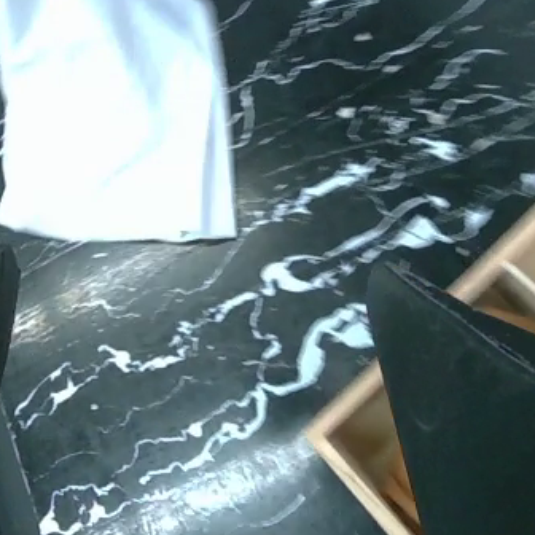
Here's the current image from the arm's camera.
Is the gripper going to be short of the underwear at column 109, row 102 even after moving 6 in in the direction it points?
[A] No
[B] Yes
B
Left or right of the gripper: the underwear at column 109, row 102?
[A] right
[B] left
B
